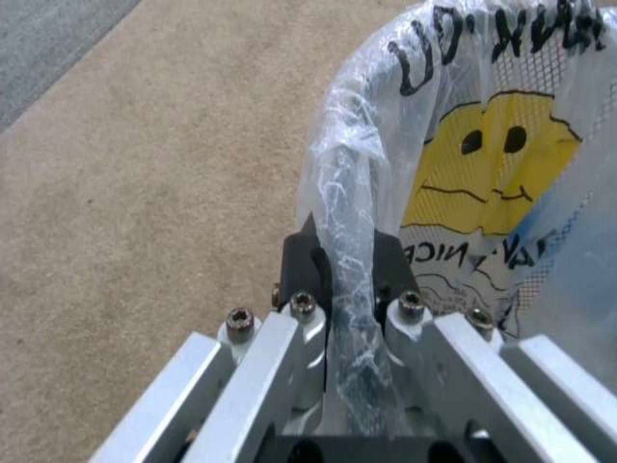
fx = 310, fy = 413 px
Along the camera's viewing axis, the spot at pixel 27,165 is 0.428 m out.
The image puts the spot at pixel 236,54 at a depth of 0.557 m.
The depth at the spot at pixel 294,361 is 0.081 m.
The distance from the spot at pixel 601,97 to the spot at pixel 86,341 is 0.439 m.
